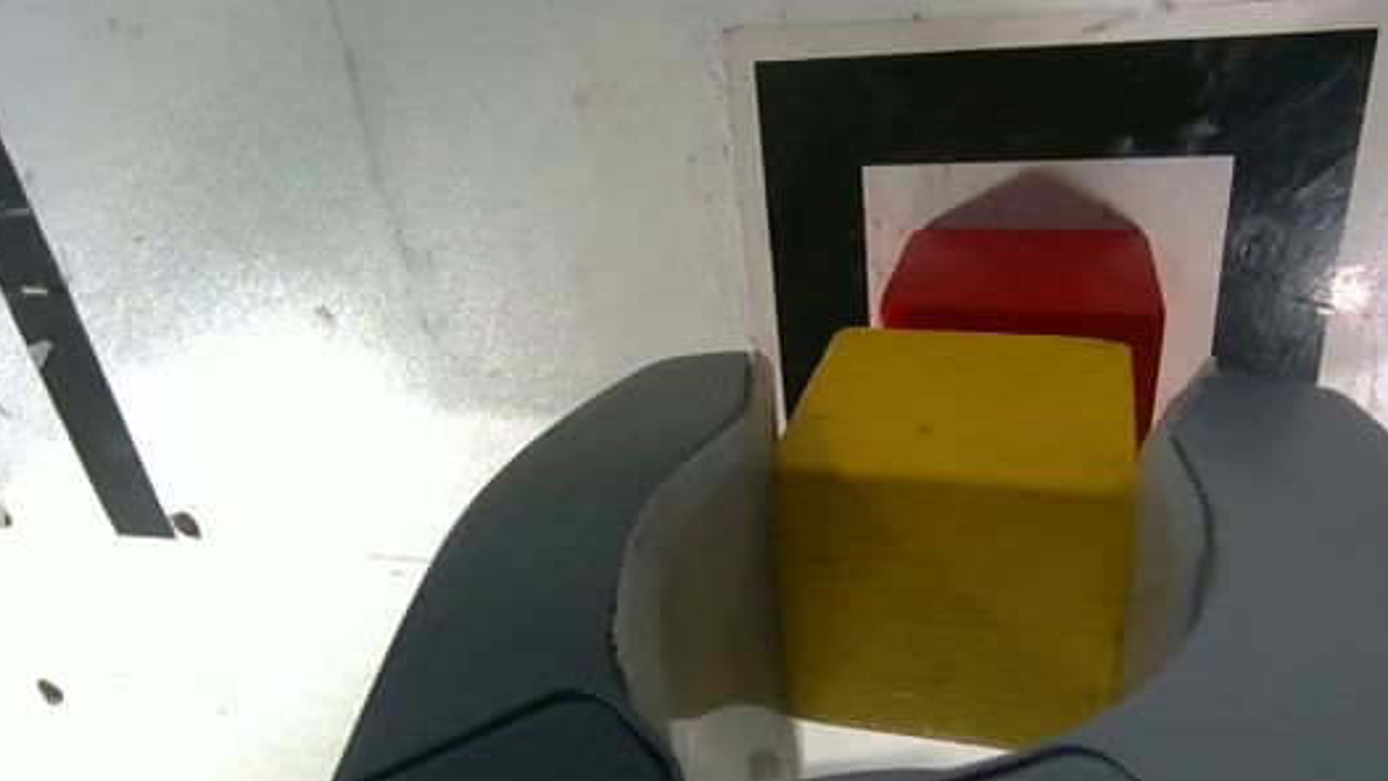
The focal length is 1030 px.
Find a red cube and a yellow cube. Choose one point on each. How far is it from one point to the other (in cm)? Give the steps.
Red cube: at (1077, 283), depth ≈ 15.2 cm
Yellow cube: at (953, 468), depth ≈ 10.8 cm
Offset in the image plane ≈ 3.7 cm
Depth offset = 15.2 - 10.8 = 4.4 cm
Total distance = √(offset in the image plane² + depth offset²) = √(3.7² + 4.4²) = 5.7 cm
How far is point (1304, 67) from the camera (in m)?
0.157
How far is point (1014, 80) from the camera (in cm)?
16.8
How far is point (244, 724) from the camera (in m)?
0.300
